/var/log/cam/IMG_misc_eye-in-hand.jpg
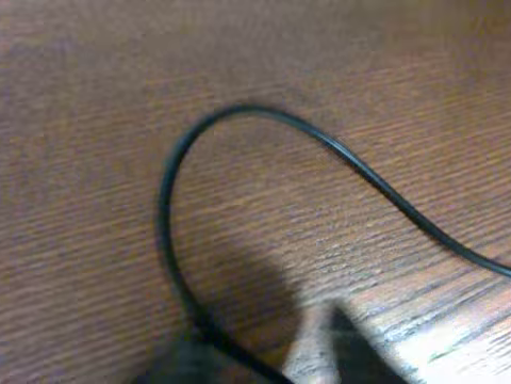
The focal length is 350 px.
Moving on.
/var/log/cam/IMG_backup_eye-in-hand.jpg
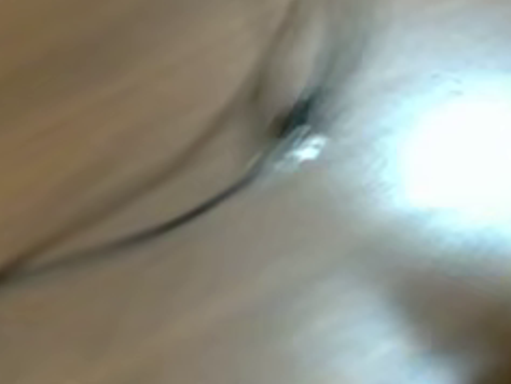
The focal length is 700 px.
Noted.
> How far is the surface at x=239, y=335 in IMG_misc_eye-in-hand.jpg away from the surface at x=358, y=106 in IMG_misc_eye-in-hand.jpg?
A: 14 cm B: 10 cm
B
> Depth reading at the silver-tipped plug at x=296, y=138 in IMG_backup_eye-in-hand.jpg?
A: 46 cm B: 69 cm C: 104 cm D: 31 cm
D
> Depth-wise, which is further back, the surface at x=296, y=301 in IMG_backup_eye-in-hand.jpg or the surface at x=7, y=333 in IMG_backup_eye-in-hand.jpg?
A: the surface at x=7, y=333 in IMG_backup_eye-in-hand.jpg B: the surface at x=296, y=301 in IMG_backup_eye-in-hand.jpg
B
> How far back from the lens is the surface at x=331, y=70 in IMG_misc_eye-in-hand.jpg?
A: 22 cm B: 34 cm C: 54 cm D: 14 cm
D
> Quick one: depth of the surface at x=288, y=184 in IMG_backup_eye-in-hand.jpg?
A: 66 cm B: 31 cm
B
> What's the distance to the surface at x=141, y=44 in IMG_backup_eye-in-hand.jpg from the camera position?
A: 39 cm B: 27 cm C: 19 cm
B
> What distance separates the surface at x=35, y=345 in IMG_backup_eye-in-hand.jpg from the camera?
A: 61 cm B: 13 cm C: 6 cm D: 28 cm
D
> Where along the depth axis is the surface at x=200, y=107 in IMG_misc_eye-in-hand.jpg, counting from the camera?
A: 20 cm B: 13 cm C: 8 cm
B
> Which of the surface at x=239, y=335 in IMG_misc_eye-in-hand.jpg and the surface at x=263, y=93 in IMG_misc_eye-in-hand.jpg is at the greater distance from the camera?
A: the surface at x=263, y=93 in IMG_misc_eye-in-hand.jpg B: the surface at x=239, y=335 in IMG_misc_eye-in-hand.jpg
A
